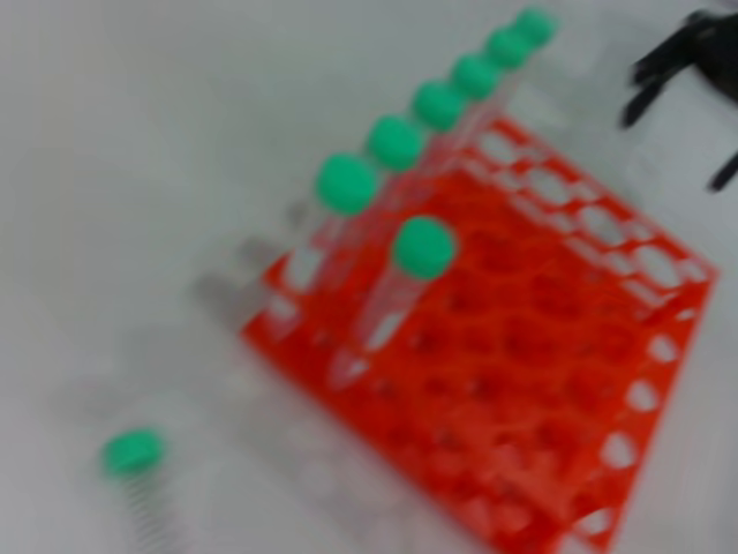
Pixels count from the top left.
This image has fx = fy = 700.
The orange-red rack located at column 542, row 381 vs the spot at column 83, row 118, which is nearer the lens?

The nearer one is the orange-red rack located at column 542, row 381.

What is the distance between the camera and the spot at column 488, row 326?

Approximately 31.4 cm.

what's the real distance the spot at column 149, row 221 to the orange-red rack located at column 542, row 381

Approximately 20.2 cm.

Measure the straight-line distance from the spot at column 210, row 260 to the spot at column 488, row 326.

They're about 13.9 cm apart.

